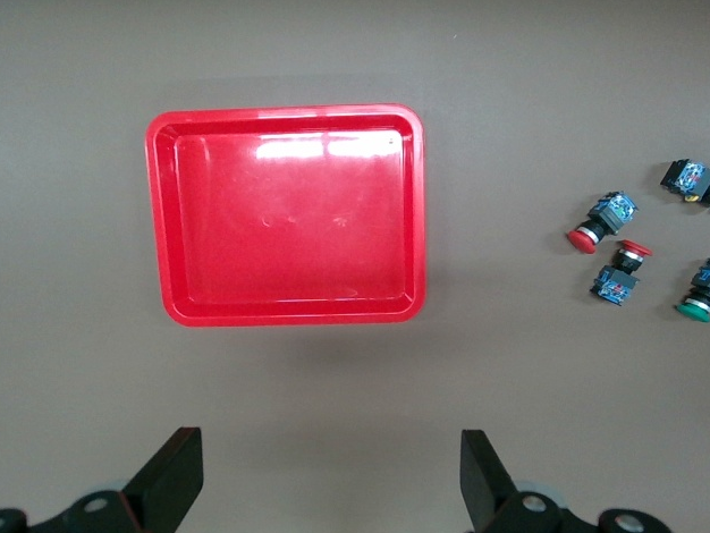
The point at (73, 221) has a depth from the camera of 57 cm.
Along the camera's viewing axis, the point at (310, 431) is 61 cm out.
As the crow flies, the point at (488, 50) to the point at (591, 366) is 43 cm.
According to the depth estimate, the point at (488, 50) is 52 cm from the camera.
